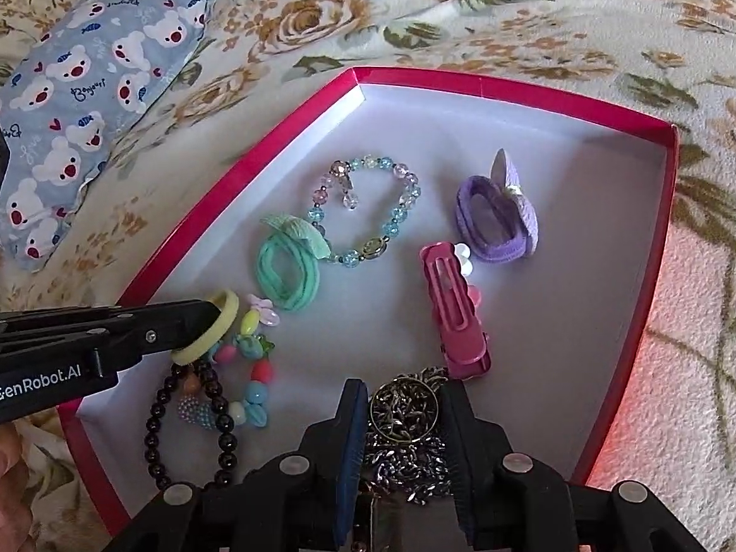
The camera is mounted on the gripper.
Horizontally in the photo, is the path from the pink clip @ (462, 340) to the panda-print pillow @ (115, 52) to the right or to the left?

Left

Destination is the red-rimmed white box @ (565, 314). Moving the panda-print pillow @ (115, 52) there: closer to the camera or farther from the camera?

Closer

I need the red-rimmed white box @ (565, 314) at the panda-print pillow @ (115, 52). Do I move it left or right in the picture?

Left

Down or up in the picture: which way must the pink clip @ (462, 340) go to end up at the panda-print pillow @ (115, 52)?

Up

Considering the gripper fingers open to 4 centimetres, is the pink clip @ (462, 340) narrow enough to fit between them? (Y/N)

Y

